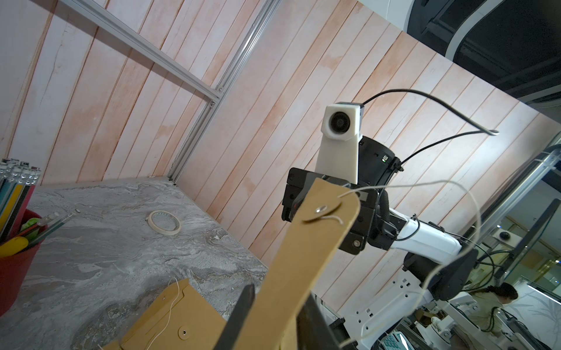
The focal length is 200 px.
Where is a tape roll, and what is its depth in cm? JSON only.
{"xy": [164, 213], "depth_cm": 61.0}
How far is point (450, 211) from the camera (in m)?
0.68
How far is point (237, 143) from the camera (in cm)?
80.9
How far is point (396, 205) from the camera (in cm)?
71.4
